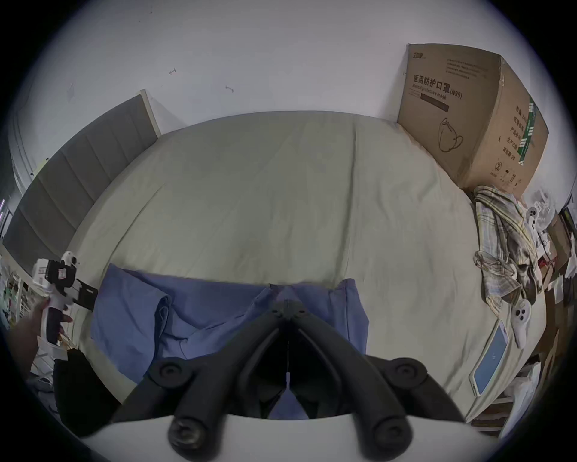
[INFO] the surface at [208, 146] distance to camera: 51.8 cm.
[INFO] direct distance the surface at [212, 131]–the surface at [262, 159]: 43.1 cm.
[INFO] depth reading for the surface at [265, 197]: 32.3 cm.
